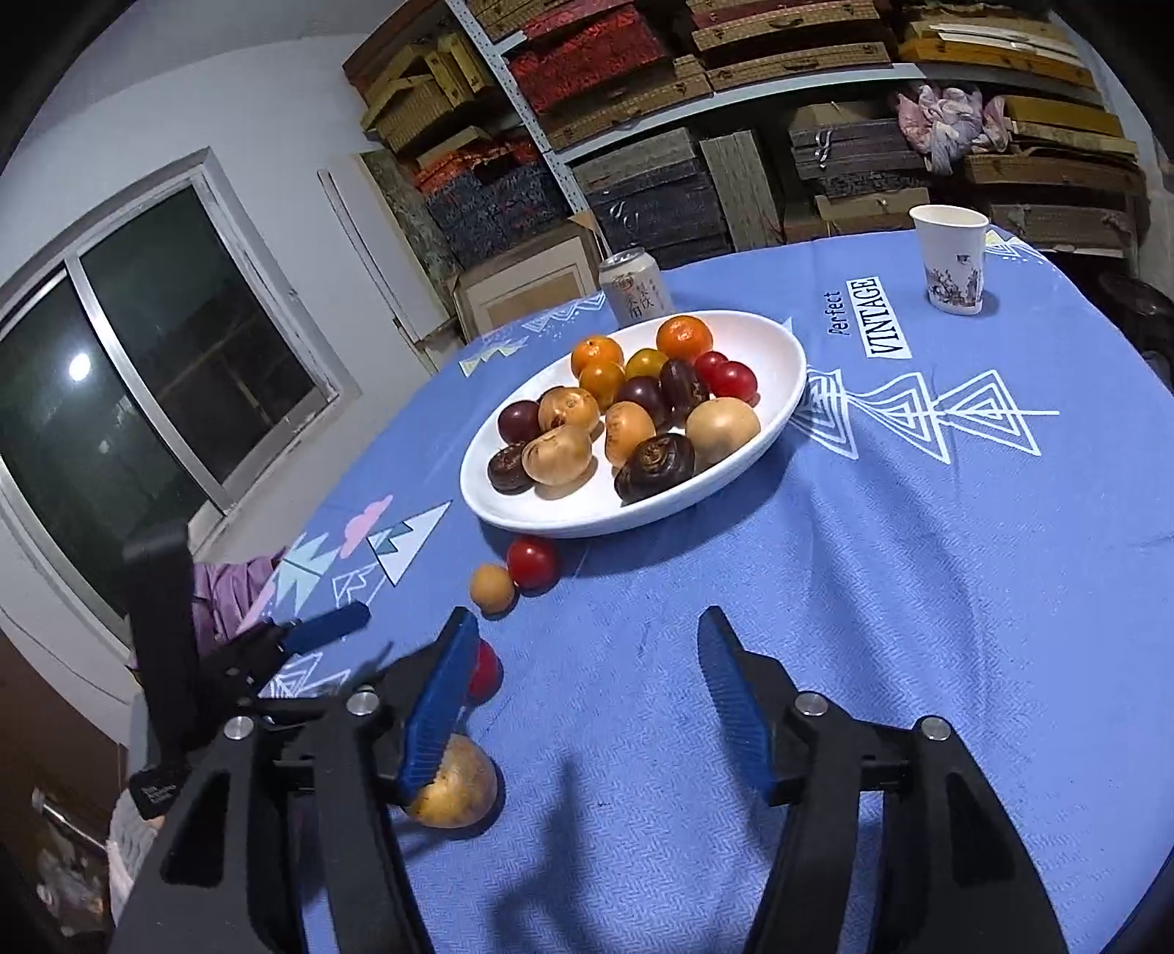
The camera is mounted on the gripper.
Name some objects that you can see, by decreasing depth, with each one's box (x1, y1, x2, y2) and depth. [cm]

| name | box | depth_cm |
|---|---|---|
| beverage can | [599, 247, 674, 327] | 42.1 |
| small orange fruit | [570, 335, 624, 379] | 37.5 |
| small orange fruit | [579, 360, 626, 411] | 34.5 |
| dark brown vegetable | [497, 400, 542, 444] | 34.4 |
| small orange fruit | [656, 315, 714, 363] | 33.2 |
| brown onion | [539, 387, 600, 434] | 32.3 |
| dark brown vegetable | [487, 442, 534, 494] | 31.6 |
| red tomato | [694, 351, 729, 390] | 30.1 |
| dark brown vegetable | [615, 376, 670, 431] | 29.2 |
| white oval plate | [460, 310, 806, 538] | 28.5 |
| brown onion | [522, 424, 593, 487] | 28.3 |
| dark brown vegetable | [660, 359, 710, 426] | 28.1 |
| red tomato | [707, 361, 758, 403] | 27.6 |
| brown onion | [605, 401, 656, 467] | 26.7 |
| red tomato | [506, 536, 559, 590] | 24.7 |
| dark brown vegetable | [614, 433, 696, 503] | 23.5 |
| red tomato | [467, 639, 501, 705] | 21.1 |

